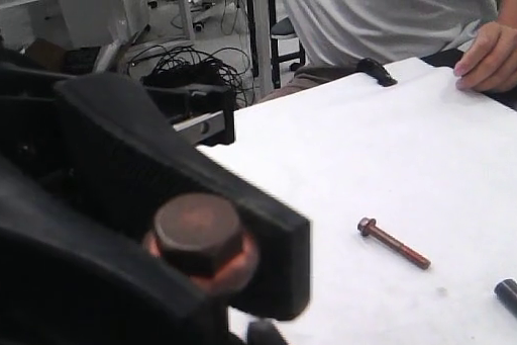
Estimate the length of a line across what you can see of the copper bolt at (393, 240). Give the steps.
Physical size ≈ 7.1 cm
Opposite edges: (360, 222), (430, 261)
Apparent size = sqrt((430 - 360)^2 + (261 - 222)^2) = 80 px
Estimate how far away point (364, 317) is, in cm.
41.9
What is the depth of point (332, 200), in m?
0.540
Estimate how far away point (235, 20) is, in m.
3.059
